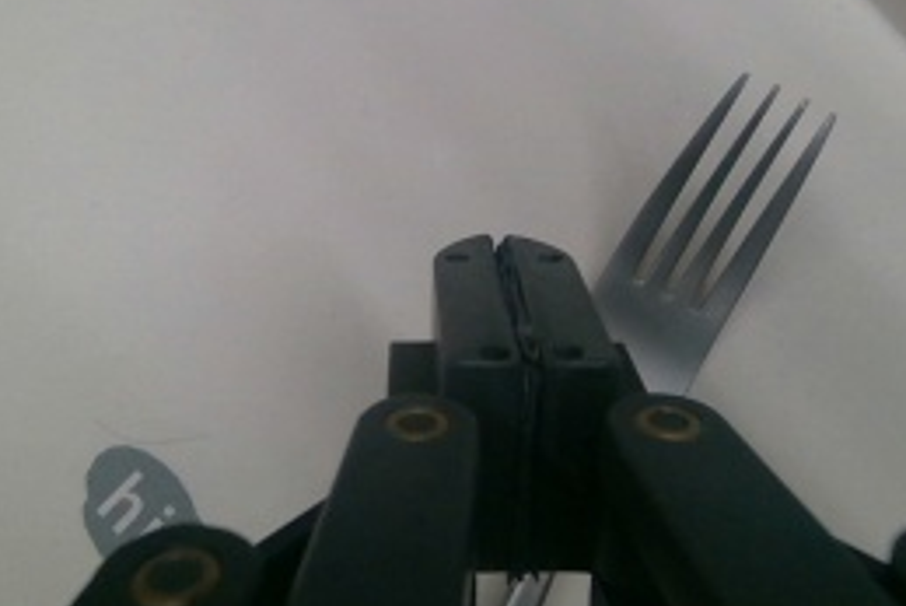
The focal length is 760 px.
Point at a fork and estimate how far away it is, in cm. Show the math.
Location: (666, 303)
Opposite edges: (649, 196), (762, 259)
Size in pixels = sqrt((762 - 649)^2 + (259 - 196)^2) = 129 px
Actual size: about 2.5 cm
Depth = focal length * actual size / size in pixels = 760 * 2.5 / 129 = 14.7 cm
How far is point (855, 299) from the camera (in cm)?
14.7
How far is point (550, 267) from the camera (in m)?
0.09
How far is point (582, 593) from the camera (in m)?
0.12
